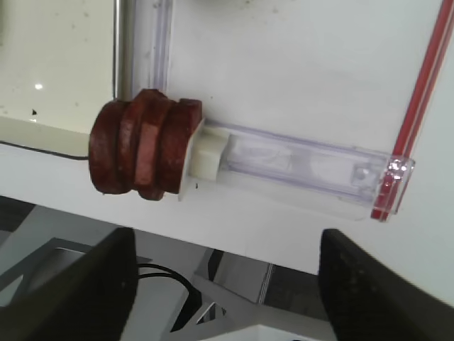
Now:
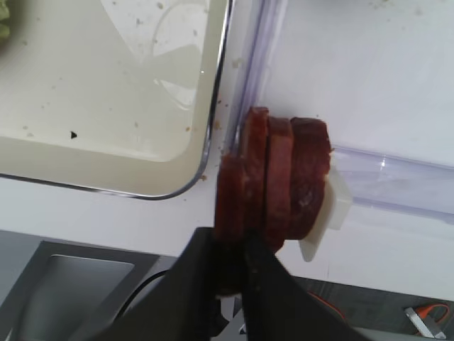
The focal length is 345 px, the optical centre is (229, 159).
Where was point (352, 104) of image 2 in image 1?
[238, 87]
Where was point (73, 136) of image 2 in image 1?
[33, 113]
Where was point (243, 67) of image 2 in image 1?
[151, 58]
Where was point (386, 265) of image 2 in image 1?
[295, 241]
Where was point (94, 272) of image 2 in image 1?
hidden
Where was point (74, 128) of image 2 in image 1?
[34, 106]
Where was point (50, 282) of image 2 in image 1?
[50, 271]
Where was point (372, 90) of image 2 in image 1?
[252, 75]
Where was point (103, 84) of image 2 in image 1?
[53, 72]
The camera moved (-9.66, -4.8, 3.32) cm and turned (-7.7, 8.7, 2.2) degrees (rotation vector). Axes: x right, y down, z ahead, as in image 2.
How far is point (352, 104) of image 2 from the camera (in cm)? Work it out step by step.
Match in image 1: (238, 87)
Lens distortion: small
Corrected for the turn = (238, 87) rotated by (7.7, -8.7, -2.2) degrees = (181, 37)
Parallax in x = 181 − 352 = -171 px
Pixels from centre = 181 − 229 = -48 px
Depth = (focal length × move right − pixels from centre × move ahead) / parallax = (345 × (-9.66) − (-48) × 3.32) / (-171) = (-3332.7 − (-159.36)) / (-171) = -3173.34 / (-171) = 18.6 cm
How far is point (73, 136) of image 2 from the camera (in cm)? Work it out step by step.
Match in image 1: (33, 113)
Lens distortion: small
Corrected for the turn = (33, 113) rotated by (7.7, -8.7, -2.2) degrees = (-53, 67)
Parallax in x = -53 − 73 = -126 px
Pixels from centre = -53 − 229 = -282 px
Depth = (focal length × move right − pixels from centre × move ahead) / parallax = (345 × (-9.66) − (-282) × 3.32) / (-126) = (-3332.7 − (-936.24)) / (-126) = -2396.46 / (-126) = 19.0 cm
